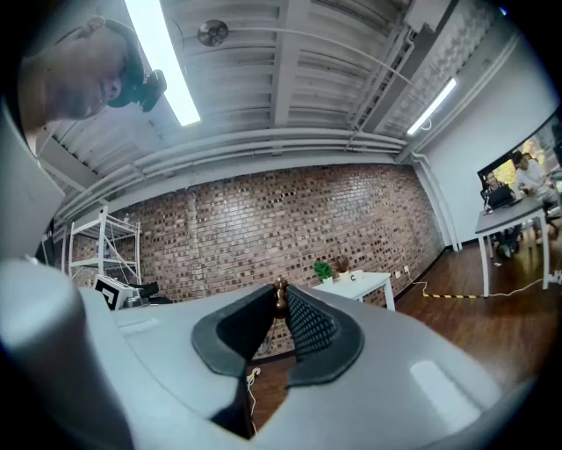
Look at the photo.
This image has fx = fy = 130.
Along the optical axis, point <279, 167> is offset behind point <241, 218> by 0.29 m.
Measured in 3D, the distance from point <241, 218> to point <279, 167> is 0.92 m.
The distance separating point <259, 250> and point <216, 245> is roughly 0.50 m.
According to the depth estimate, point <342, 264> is 1.33 m from the camera.
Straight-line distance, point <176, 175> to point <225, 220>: 1.11 m.
